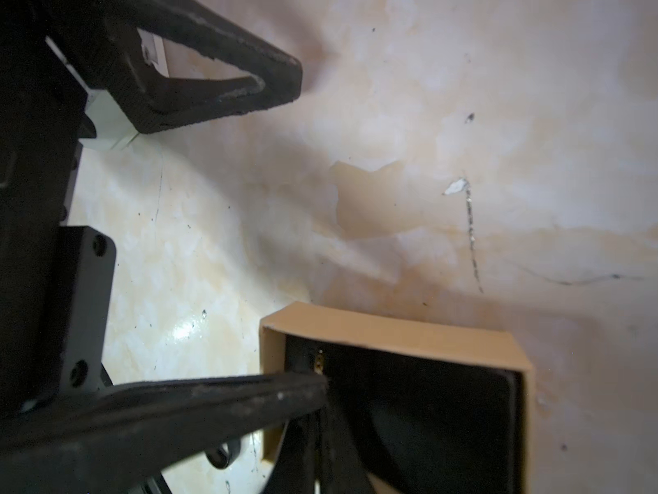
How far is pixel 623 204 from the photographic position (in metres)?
0.077

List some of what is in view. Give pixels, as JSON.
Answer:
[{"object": "brown box", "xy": [394, 331]}]

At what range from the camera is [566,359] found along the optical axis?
0.084m

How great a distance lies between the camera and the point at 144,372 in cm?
19.7

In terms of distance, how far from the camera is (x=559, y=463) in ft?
0.283

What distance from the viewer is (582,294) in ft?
0.268

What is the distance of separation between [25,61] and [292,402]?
11.1 centimetres

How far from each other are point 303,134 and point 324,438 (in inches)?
4.23

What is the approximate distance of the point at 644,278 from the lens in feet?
0.249

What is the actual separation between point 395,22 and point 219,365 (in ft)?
0.575

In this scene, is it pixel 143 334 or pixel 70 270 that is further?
pixel 143 334

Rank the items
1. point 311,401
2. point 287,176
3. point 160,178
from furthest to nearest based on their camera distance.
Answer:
point 160,178 > point 287,176 > point 311,401

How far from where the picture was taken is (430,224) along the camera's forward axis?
0.100 m

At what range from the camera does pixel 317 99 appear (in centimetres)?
12.0

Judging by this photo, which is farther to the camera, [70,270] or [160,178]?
[160,178]

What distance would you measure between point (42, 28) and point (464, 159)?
13.5cm

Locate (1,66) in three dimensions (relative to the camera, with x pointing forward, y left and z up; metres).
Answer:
(0.064, 0.082, 0.042)

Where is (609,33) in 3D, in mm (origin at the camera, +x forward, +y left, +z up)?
(76, -76, 54)
